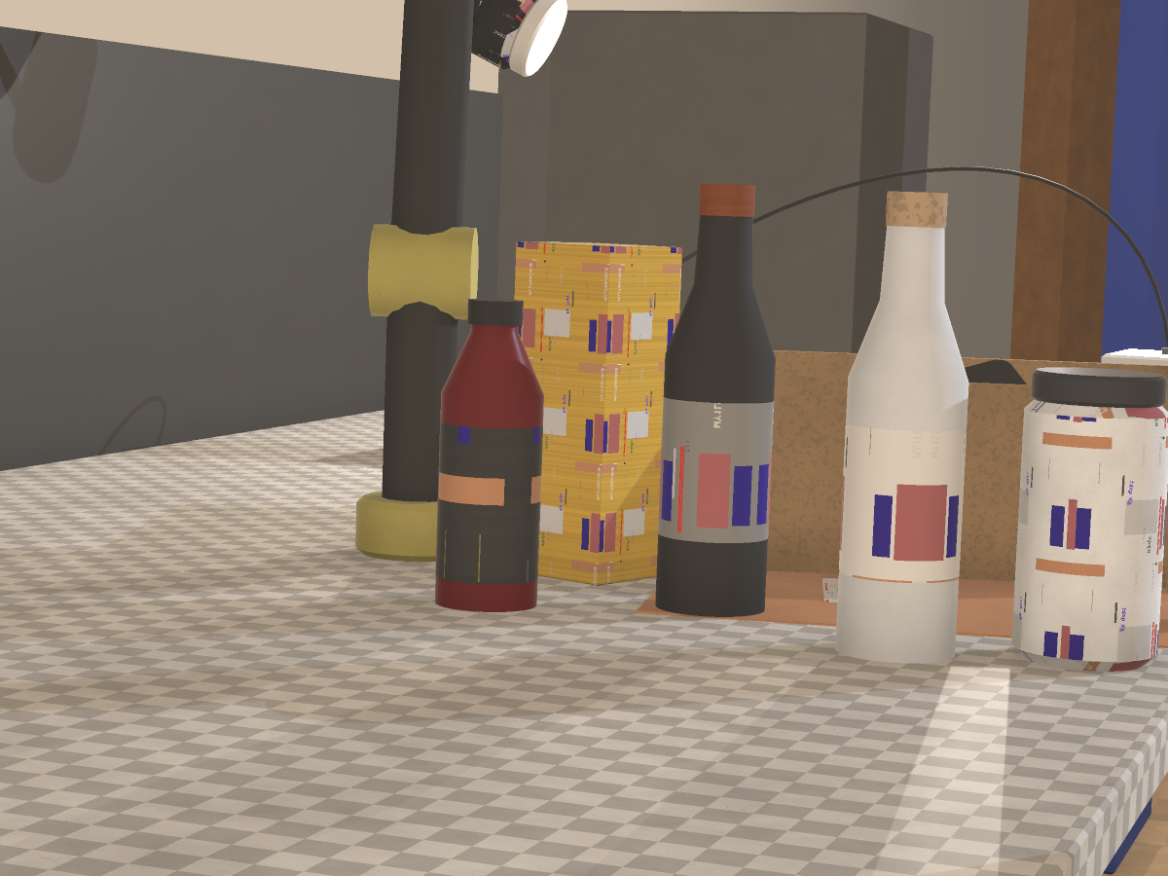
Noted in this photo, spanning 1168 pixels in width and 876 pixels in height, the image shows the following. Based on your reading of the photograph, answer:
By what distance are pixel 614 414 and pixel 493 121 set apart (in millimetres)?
1355

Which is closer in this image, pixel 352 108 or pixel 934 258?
pixel 934 258

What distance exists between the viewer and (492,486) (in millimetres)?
1317

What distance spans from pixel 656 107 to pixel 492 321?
100.27 inches

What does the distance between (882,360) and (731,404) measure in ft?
0.41

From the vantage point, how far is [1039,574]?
122.0 cm

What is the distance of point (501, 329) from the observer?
1324 millimetres

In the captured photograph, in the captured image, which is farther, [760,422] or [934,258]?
[760,422]

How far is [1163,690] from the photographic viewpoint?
3.848 ft

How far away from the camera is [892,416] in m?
1.21

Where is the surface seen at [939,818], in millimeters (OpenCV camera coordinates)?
(131, 140, 911)

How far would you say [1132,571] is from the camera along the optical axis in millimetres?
1208

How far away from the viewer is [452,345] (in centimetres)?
150.4

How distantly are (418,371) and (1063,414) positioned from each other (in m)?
0.44

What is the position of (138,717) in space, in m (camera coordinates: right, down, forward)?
(-0.186, 0.117, 1.032)

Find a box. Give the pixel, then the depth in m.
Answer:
[599,400], 1.418 m

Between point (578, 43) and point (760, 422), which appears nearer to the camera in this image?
point (760, 422)

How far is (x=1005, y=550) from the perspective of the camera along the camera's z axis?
1492mm
